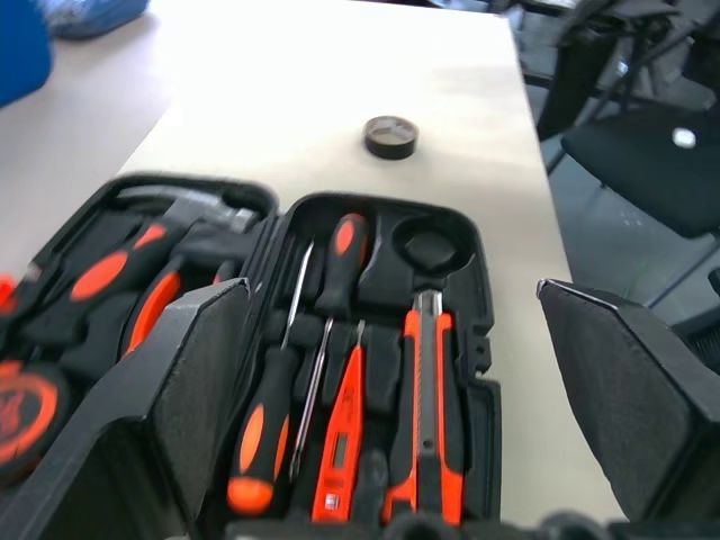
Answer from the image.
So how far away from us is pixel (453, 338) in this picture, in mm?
Somewhere near 271 millimeters.
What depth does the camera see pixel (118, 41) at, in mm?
Somewhere near 585 millimeters.
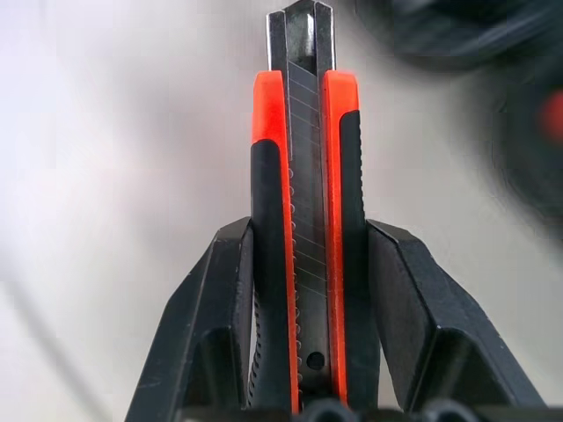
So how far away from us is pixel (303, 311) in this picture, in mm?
Somewhere near 87 millimeters.
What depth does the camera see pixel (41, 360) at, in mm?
Somewhere near 123 millimeters.
